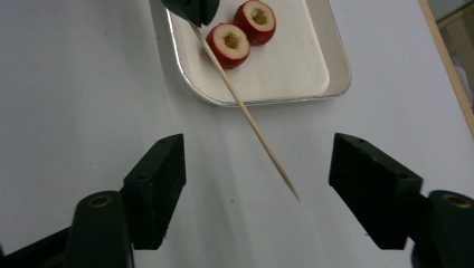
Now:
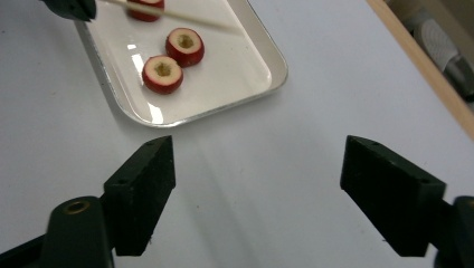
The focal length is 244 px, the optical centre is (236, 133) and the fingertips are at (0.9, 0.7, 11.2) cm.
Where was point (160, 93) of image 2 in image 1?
[221, 65]
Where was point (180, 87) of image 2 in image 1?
[241, 65]
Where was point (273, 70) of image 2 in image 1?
[333, 74]
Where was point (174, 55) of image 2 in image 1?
[244, 28]
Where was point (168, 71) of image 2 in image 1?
[234, 44]
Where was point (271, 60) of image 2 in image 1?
[333, 63]
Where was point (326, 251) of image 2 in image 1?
out of view
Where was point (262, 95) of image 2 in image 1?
[316, 98]
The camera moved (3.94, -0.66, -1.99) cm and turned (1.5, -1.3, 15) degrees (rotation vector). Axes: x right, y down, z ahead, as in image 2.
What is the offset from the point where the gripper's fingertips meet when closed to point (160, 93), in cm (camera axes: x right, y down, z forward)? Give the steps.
Match in image 1: (221, 65)
Lens distortion: small
Without the rotation = (221, 65) rotated by (-1.5, 1.3, -15) degrees = (210, 77)
Parallax in x = 210 − 160 = 50 px
Pixels from centre = 210 − 236 = -26 px
Depth = (focal length × move right − pixels from centre × move ahead) / parallax = (244 × 3.94 − (-26) × (-1.99)) / 50 = (961.36 − 51.74) / 50 = 909.62 / 50 = 18.2 cm
Right of the camera = (x − centre x) × depth / focal length = (160 − 236) × 18.2 / 244 = -5.7 cm
Down from the camera = (y − centre y) × depth / focal length = (93 − 133) × 18.2 / 244 = -3.0 cm
From the fingertips = (right, down, depth) − fingertips = (-5.7, -3.0, 18.2) − (0.9, 0.7, 11.2) = (-6.6, -3.7, 7.0) cm
Would the fingertips close on that exact spot? no
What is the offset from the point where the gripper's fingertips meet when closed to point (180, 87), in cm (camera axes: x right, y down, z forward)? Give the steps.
Match in image 1: (241, 65)
Lens distortion: small
Without the rotation = (241, 65) rotated by (-1.5, 1.3, -15) degrees = (230, 72)
Parallax in x = 230 − 180 = 50 px
Pixels from centre = 230 − 236 = -6 px
Depth = (focal length × move right − pixels from centre × move ahead) / parallax = (244 × 3.94 − (-6) × (-1.99)) / 50 = (961.36 − 11.94) / 50 = 949.42 / 50 = 19.0 cm
Right of the camera = (x − centre x) × depth / focal length = (180 − 236) × 19.0 / 244 = -4.4 cm
Down from the camera = (y − centre y) × depth / focal length = (87 − 133) × 19.0 / 244 = -3.6 cm
From the fingertips = (right, down, depth) − fingertips = (-4.4, -3.6, 19.0) − (0.9, 0.7, 11.2) = (-5.3, -4.3, 7.8) cm
Would the fingertips close on that exact spot? no
